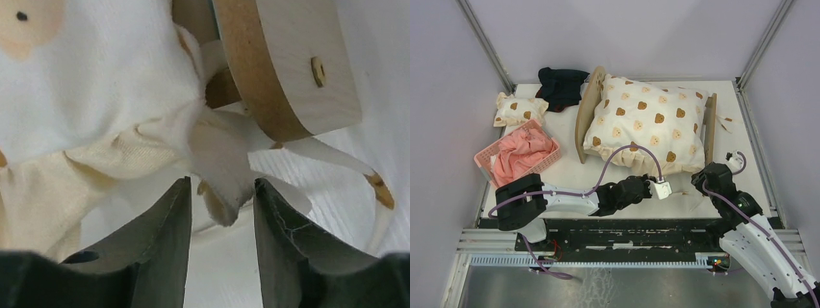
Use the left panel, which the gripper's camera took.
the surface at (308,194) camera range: 24.3 centimetres.
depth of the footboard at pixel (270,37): 10.0 centimetres.
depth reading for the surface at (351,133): 22.4 centimetres.
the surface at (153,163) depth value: 14.0 centimetres.
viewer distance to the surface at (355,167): 22.1 centimetres.
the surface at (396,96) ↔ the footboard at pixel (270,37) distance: 14.5 centimetres.
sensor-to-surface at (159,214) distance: 10.6 centimetres.
